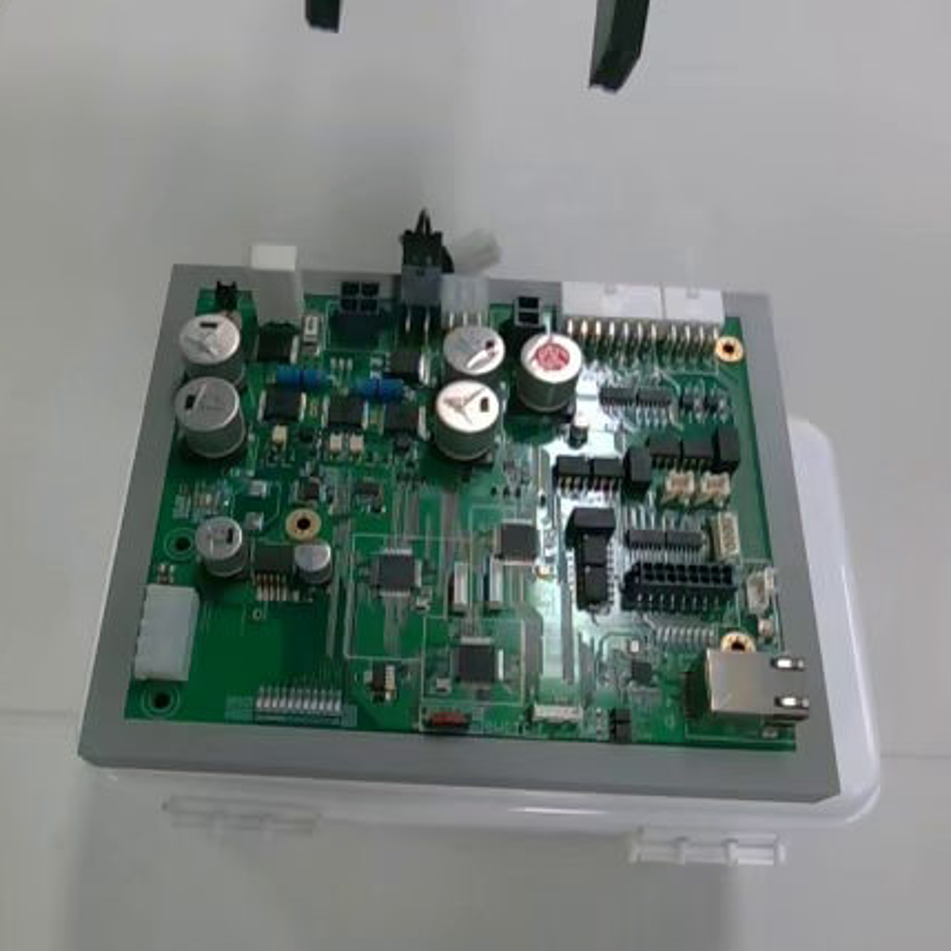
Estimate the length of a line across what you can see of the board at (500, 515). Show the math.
Actual size ~ 17.0 cm
Endpoints: (163, 500), (767, 528)
Size in the image = sqrt((767 - 163)**2 + (528 - 500)**2) = 605 px
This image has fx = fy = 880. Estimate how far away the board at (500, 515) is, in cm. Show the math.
Distance = focal length * actual size / size in the image = 880 * 17.0 / 605 = 24.7 cm
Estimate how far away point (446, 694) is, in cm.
22.5
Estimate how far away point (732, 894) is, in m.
0.361
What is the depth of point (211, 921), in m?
0.351
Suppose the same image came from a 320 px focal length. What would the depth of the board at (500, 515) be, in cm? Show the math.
Distance = focal length * actual size / size in the image = 320 * 17.0 / 605 = 9.0 cm
